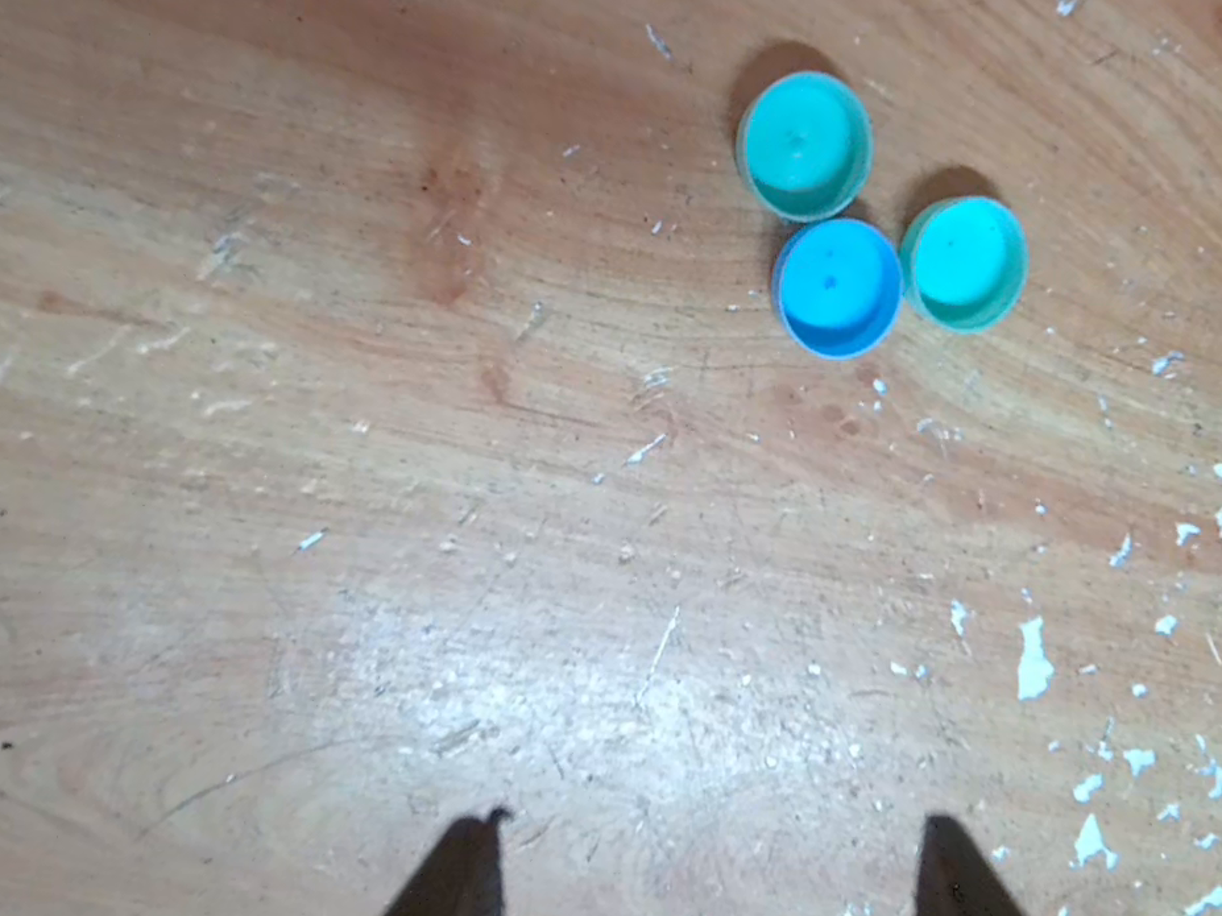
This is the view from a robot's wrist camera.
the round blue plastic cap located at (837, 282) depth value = 184 mm.
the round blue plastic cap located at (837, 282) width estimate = 27 mm.
